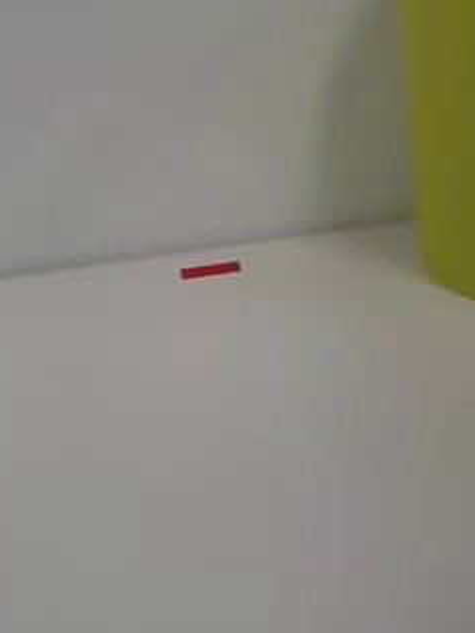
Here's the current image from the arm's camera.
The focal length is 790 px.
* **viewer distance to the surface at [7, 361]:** 51.3cm.
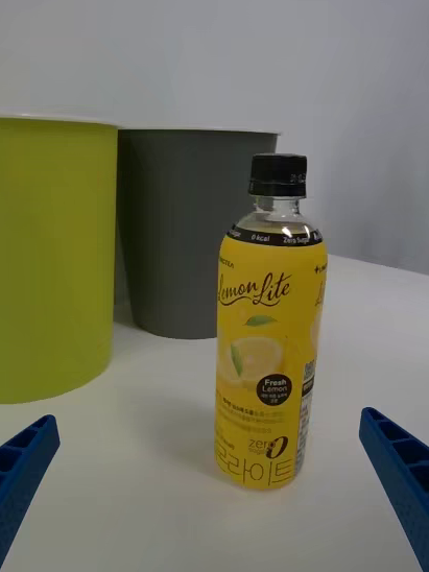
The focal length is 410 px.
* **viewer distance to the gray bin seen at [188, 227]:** 43.3cm.
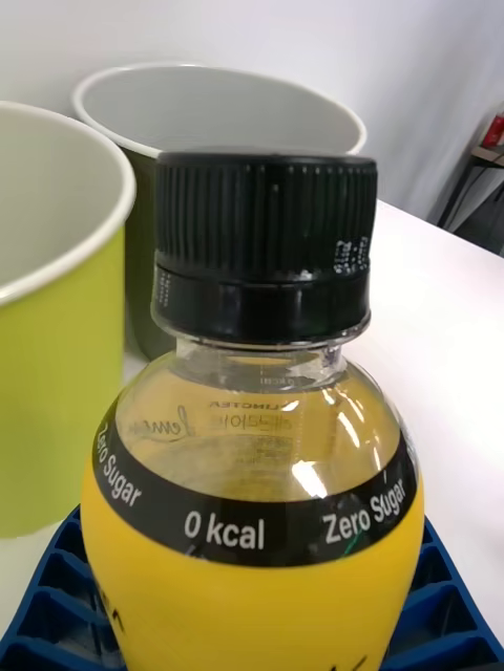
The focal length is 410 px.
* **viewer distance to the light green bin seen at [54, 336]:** 17.7cm.
